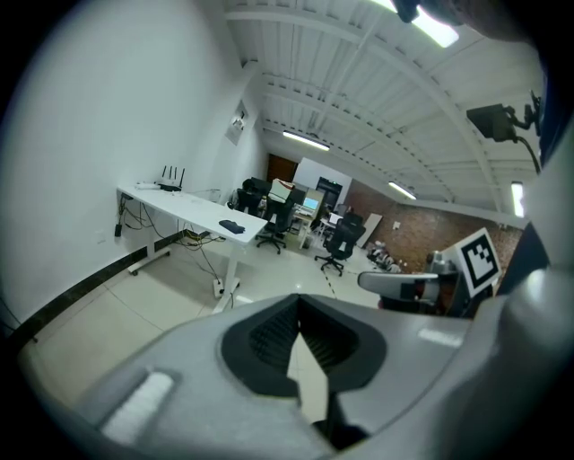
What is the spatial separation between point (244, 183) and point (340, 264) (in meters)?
2.459

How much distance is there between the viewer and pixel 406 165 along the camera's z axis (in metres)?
2.669

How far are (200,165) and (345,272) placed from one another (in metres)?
3.009

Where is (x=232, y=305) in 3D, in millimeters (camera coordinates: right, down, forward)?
(-531, 681, 1027)

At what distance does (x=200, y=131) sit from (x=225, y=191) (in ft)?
3.802

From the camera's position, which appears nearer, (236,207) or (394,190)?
(236,207)

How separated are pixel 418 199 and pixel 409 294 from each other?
5.816m

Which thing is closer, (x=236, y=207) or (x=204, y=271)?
(x=204, y=271)

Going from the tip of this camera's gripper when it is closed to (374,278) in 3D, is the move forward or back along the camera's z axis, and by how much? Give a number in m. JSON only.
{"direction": "forward", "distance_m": 0.047}

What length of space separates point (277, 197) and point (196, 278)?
153.8cm

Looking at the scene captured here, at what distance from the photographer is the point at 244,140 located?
214.4 cm

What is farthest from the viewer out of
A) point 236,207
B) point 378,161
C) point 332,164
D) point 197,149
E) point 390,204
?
point 390,204

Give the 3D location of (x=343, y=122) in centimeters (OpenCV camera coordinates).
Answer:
(90.7, -193.6, 202.6)

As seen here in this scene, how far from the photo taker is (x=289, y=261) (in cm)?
222.2

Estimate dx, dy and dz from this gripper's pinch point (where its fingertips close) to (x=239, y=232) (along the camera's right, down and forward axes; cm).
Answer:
(-29.6, -3.1, 58.6)

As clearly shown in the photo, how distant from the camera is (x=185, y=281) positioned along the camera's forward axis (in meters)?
1.030

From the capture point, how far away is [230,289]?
1029mm

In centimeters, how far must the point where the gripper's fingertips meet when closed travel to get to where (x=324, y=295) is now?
179.8

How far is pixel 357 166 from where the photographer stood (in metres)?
3.996

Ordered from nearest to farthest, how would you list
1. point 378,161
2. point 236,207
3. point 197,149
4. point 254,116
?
point 197,149, point 254,116, point 236,207, point 378,161

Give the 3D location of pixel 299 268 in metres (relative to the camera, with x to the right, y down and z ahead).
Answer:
(0.091, 0.653, 2.143)

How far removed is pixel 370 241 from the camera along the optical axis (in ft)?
18.445

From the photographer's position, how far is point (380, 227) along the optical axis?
529.7cm

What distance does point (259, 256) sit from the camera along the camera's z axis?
206.7 cm

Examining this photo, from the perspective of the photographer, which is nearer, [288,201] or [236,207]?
[288,201]

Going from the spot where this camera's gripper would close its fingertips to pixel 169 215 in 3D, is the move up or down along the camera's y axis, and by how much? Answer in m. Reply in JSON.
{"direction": "up", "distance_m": 0.125}

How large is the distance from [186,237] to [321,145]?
3276 mm
